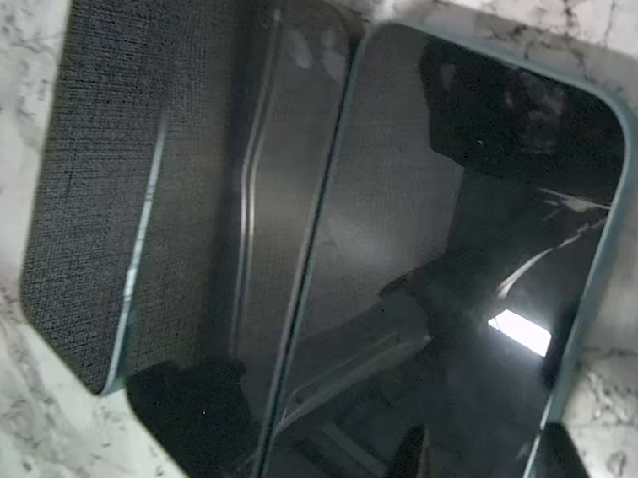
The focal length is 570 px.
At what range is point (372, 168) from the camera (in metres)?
0.136

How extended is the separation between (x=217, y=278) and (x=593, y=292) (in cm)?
11.4

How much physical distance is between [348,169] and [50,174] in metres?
0.150

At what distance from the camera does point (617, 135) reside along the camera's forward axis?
0.092m

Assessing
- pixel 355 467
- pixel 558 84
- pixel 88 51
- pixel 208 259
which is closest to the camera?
pixel 558 84

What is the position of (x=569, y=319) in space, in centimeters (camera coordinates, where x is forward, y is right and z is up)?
(10.6, 4.9, -1.5)

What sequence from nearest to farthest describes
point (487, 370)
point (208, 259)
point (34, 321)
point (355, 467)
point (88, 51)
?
point (487, 370) < point (355, 467) < point (208, 259) < point (88, 51) < point (34, 321)

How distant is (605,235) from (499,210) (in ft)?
0.075

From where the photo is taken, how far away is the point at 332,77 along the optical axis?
14.1cm

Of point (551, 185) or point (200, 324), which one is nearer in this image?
point (551, 185)

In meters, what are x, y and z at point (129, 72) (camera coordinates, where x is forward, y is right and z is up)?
(0.208, -0.060, 0.053)

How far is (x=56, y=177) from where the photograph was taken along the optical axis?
24.8 centimetres

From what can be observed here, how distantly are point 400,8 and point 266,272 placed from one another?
77 mm

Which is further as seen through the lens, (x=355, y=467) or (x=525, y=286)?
(x=355, y=467)

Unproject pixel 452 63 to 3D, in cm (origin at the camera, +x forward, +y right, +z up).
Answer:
(11.5, 2.8, 3.5)

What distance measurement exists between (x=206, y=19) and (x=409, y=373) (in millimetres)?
112

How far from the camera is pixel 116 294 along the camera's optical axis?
0.742 feet

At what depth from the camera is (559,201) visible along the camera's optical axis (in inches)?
4.06

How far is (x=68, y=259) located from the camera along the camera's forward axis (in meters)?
0.246

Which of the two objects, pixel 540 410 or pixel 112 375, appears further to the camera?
pixel 112 375

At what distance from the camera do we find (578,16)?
103 millimetres

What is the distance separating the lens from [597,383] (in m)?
0.113

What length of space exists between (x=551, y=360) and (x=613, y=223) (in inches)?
1.14
